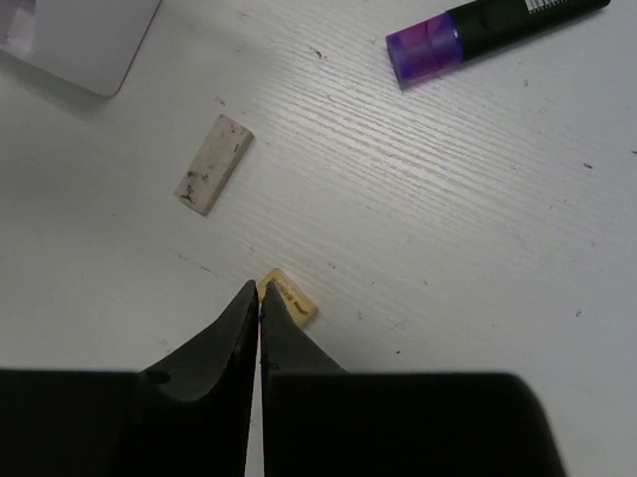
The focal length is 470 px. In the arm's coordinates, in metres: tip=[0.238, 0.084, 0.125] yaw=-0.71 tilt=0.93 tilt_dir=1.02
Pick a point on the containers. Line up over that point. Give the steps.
Containers: pixel (95, 12)
Where the gripper would land: (313, 275)
Offset right in the image ≈ -0.105 m
Offset up in the image ≈ 0.135 m
Image right, in the arm's axes = (cos(yaw), sin(yaw)) = (cos(-0.71), sin(-0.71)) = (0.758, -0.652)
Image up, in the arm's axes = (-sin(yaw), cos(yaw)) = (0.652, 0.758)
Move = offset right * image right + offset up * image up = -0.105 * (0.758, -0.652) + 0.135 * (0.652, 0.758) = (0.008, 0.171) m
Target = tip + move = (0.238, 0.084) + (0.008, 0.171) = (0.246, 0.255) m
Length of the move = sqrt(0.008^2 + 0.171^2) = 0.171 m
Lined up before the move (within 0.02 m)? 0.171 >= 0.02, so no
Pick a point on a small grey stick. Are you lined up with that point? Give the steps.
Small grey stick: pixel (214, 161)
Where the gripper would land: (313, 275)
Offset right in the image ≈ -0.054 m
Offset up in the image ≈ 0.063 m
Image right, in the arm's axes = (cos(yaw), sin(yaw)) = (cos(-0.71), sin(-0.71)) = (0.758, -0.652)
Image up, in the arm's axes = (-sin(yaw), cos(yaw)) = (0.652, 0.758)
Move = offset right * image right + offset up * image up = -0.054 * (0.758, -0.652) + 0.063 * (0.652, 0.758) = (0.000, 0.083) m
Target = tip + move = (0.238, 0.084) + (0.000, 0.083) = (0.238, 0.167) m
Length of the move = sqrt(0.000^2 + 0.083^2) = 0.083 m
Lined up (within 0.02 m)? 0.083 >= 0.02, so no
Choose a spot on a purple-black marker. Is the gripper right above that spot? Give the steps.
Purple-black marker: pixel (495, 17)
Where the gripper would land: (313, 275)
Offset right in the image ≈ 0.093 m
Offset up in the image ≈ 0.128 m
Image right, in the arm's axes = (cos(yaw), sin(yaw)) = (cos(-0.71), sin(-0.71)) = (0.758, -0.652)
Image up, in the arm's axes = (-sin(yaw), cos(yaw)) = (0.652, 0.758)
Move = offset right * image right + offset up * image up = 0.093 * (0.758, -0.652) + 0.128 * (0.652, 0.758) = (0.154, 0.036) m
Target = tip + move = (0.238, 0.084) + (0.154, 0.036) = (0.392, 0.120) m
Length of the move = sqrt(0.154^2 + 0.036^2) = 0.158 m
Lined up (within 0.02 m)? 0.158 >= 0.02, so no
